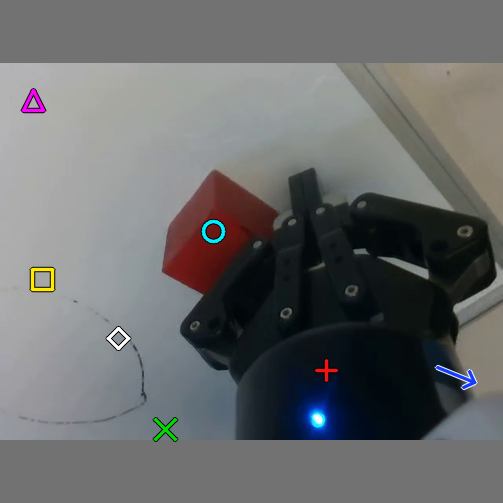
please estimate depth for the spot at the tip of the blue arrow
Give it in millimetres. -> 410
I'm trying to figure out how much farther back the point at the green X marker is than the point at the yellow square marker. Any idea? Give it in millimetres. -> 102
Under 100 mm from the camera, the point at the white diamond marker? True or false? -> False.
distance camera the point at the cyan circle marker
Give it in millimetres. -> 238
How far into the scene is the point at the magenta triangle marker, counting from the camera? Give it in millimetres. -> 247
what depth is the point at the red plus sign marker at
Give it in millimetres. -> 113
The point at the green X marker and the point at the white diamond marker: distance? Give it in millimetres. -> 114
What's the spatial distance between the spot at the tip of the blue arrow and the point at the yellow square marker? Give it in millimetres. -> 351
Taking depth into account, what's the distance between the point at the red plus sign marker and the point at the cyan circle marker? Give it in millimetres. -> 137
